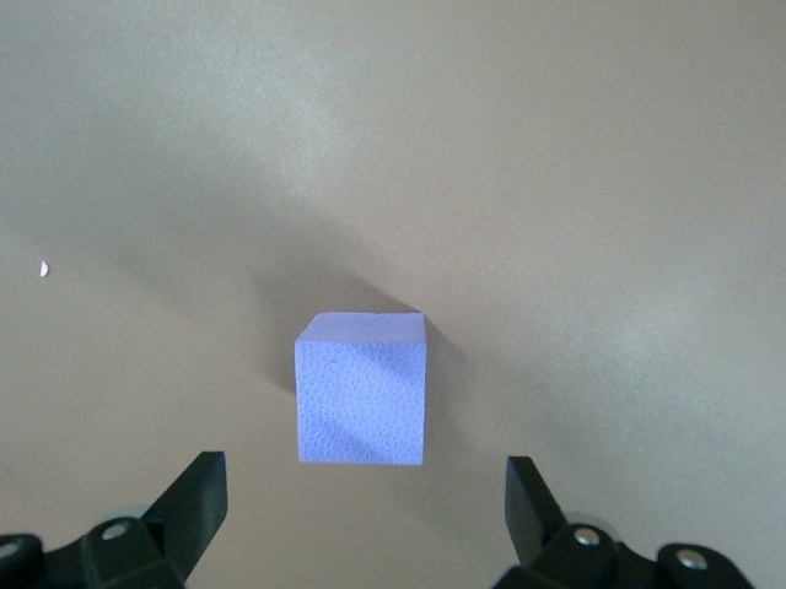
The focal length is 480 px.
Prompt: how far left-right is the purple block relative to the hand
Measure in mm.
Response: 6 mm left

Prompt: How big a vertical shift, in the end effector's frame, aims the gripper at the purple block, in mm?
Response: 17 mm up

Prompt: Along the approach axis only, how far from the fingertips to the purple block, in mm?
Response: approximately 54 mm

